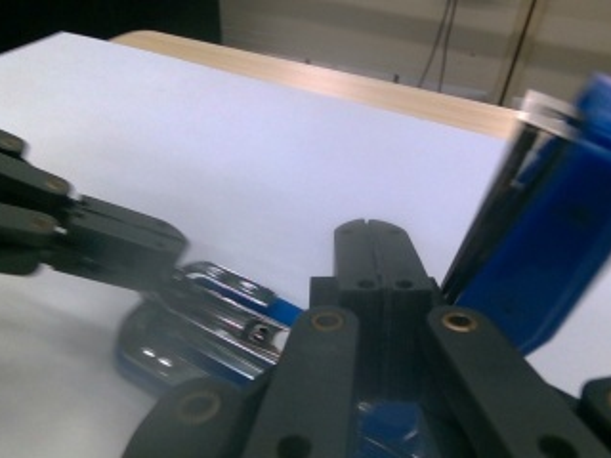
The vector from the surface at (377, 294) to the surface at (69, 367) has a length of 150 mm.
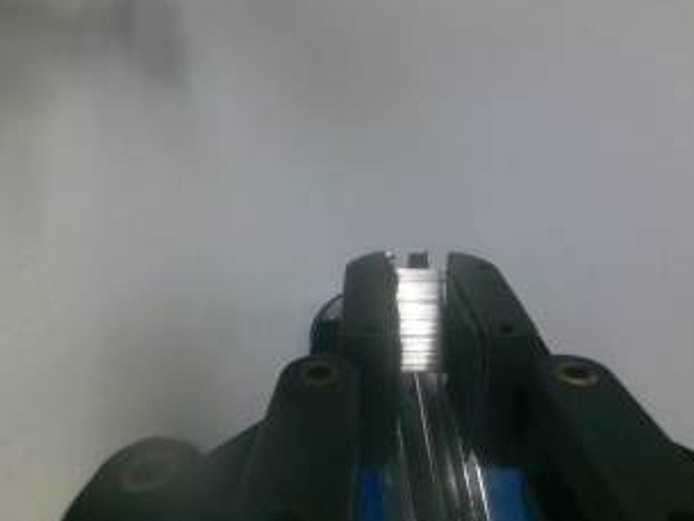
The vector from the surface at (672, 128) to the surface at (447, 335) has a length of 182 mm.
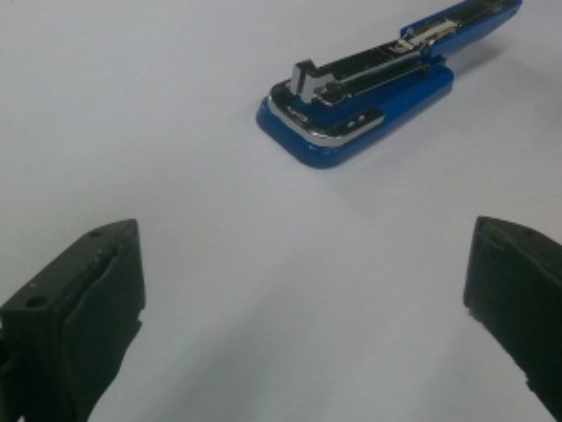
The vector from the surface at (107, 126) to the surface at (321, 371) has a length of 163 mm.
